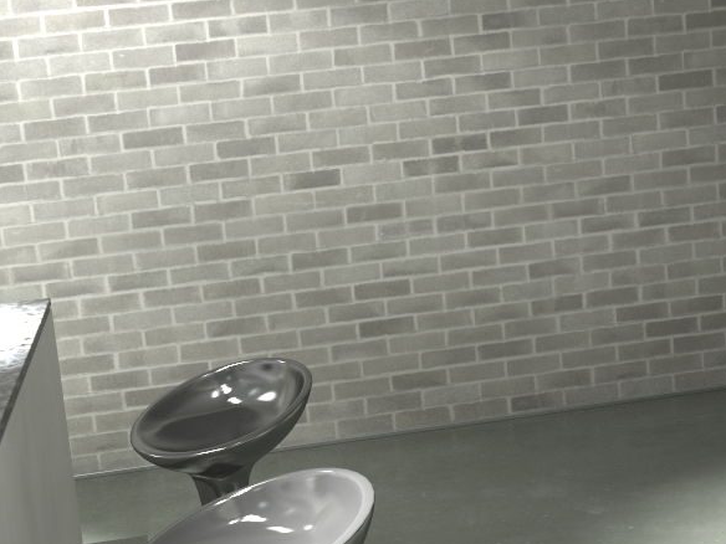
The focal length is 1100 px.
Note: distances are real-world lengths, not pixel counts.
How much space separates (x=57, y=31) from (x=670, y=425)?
313 centimetres

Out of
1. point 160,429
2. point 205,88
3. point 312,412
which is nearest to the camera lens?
point 160,429

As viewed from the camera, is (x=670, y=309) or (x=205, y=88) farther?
(x=670, y=309)

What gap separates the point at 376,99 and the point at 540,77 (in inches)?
29.7

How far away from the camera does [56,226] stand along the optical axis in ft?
15.3

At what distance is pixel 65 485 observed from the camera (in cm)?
345

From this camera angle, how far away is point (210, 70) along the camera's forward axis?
4.70 meters

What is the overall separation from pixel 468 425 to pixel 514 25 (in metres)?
1.82

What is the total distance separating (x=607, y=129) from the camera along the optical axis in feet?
16.8

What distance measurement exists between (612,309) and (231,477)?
10.1ft

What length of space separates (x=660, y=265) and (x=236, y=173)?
2.02m

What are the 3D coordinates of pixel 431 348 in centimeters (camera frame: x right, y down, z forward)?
(31, 35, 509)

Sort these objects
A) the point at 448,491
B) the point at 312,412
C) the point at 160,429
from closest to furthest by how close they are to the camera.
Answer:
the point at 160,429
the point at 448,491
the point at 312,412

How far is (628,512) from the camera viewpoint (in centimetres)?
403

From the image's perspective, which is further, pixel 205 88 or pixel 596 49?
pixel 596 49

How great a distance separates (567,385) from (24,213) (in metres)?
2.60

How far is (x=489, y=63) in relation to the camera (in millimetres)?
4966

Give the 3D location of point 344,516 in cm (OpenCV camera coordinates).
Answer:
(-3, 41, 186)

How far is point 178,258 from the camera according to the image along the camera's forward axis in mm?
4787

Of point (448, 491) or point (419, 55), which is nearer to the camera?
point (448, 491)

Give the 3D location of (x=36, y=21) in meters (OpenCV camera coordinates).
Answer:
(-1.37, -1.06, 4.52)

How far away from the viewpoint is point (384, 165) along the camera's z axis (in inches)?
194

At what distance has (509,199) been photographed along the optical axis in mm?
5072
